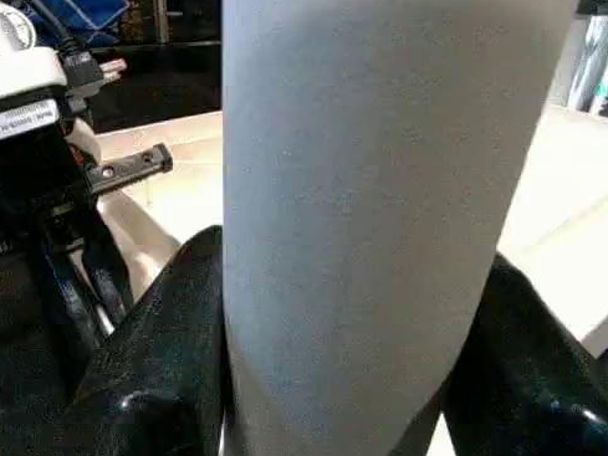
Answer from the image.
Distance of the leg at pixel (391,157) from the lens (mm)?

roughly 50 millimetres

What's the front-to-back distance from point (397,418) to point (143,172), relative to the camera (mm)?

roughly 164 millimetres

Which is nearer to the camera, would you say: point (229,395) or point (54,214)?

point (229,395)

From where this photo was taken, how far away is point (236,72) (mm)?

roughly 54 millimetres

